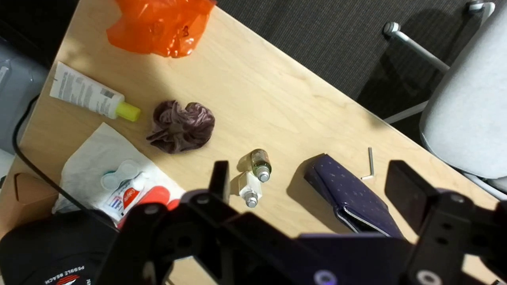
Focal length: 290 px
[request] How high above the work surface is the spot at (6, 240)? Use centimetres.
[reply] 8.2 cm
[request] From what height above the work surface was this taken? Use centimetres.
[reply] 44.7 cm
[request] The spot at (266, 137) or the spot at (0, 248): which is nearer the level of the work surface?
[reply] the spot at (266, 137)
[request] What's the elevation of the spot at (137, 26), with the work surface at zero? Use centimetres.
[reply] 3.8 cm
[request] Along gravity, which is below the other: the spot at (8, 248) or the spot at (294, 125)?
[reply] the spot at (294, 125)
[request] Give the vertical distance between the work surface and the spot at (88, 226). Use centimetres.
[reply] 5.0 cm
